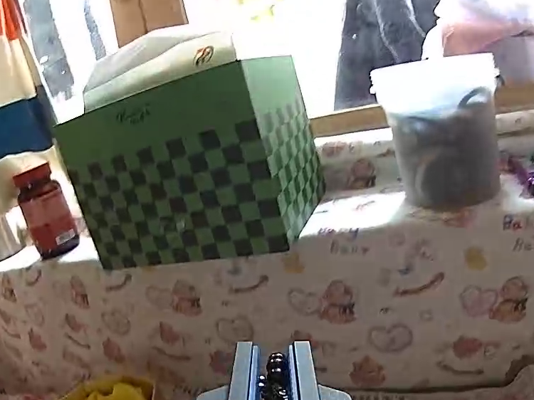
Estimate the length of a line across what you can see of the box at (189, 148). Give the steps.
Real span ≈ 13.1 cm
Edges: (168, 82), (225, 257)
Span in pixels = √((225 - 168)² + (257 - 82)²) = 184 px
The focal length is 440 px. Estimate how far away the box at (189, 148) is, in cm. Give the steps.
Distance = focal length · real span / span in pixels = 440 · 13.1 / 184 = 31.3 cm
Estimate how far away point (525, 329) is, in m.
0.290
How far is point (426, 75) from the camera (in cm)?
26.8
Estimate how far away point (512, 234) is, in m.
0.268
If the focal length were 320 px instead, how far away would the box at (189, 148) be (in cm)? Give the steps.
Distance = focal length · real span / span in pixels = 320 · 13.1 / 184 = 22.8 cm
